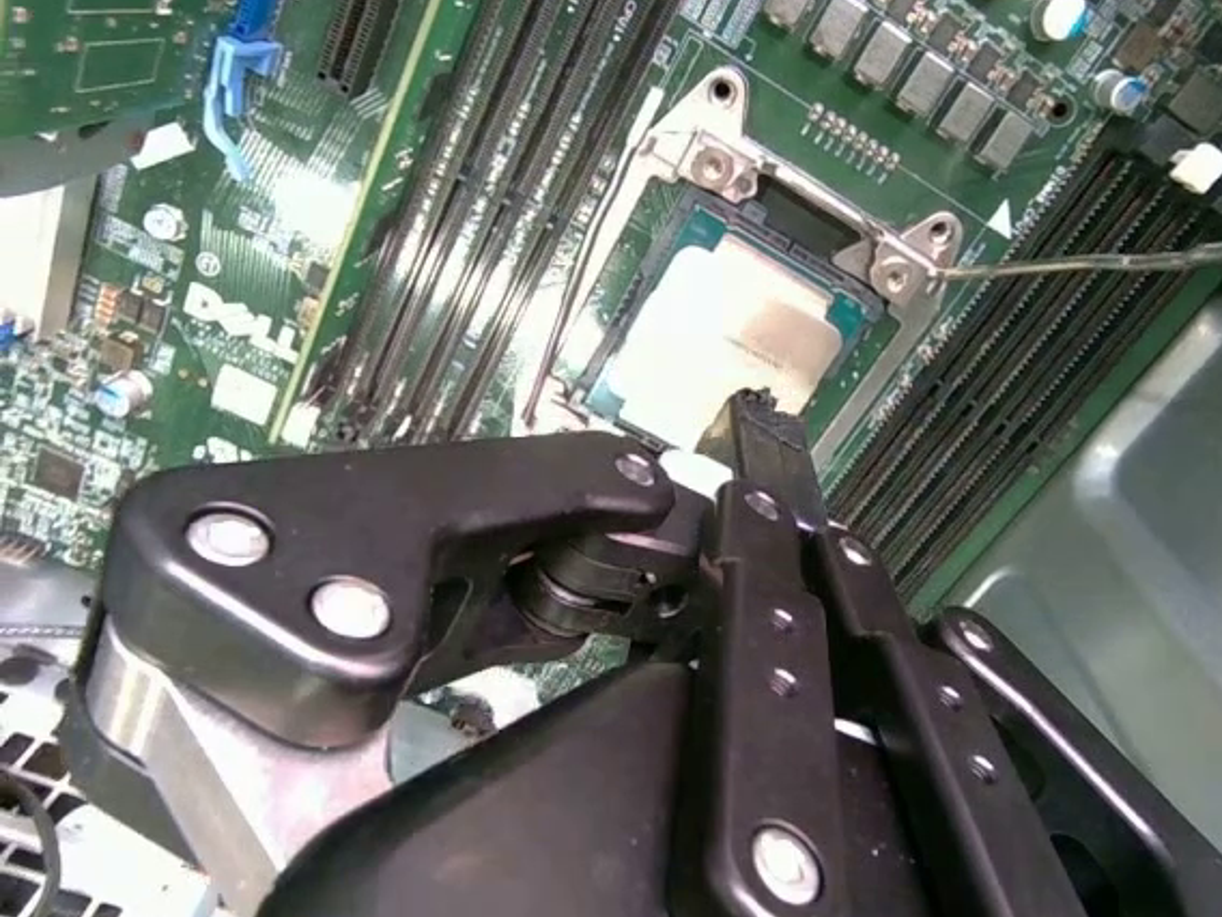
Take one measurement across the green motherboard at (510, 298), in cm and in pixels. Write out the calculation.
Real size ~ 25.9 cm
Edge pixels: (76, 298), (1203, 298)
Size in the image = 1203 - 76 = 1127 px
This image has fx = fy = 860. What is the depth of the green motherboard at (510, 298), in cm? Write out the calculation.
Depth = focal length * real size / size in the image = 860 * 25.9 / 1127 = 19.8 cm
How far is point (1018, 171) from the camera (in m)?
0.18
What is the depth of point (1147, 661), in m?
0.17
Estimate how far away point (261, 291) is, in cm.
19.3
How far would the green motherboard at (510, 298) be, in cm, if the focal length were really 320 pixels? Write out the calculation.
Depth = focal length * real size / size in the image = 320 * 25.9 / 1127 = 7.4 cm
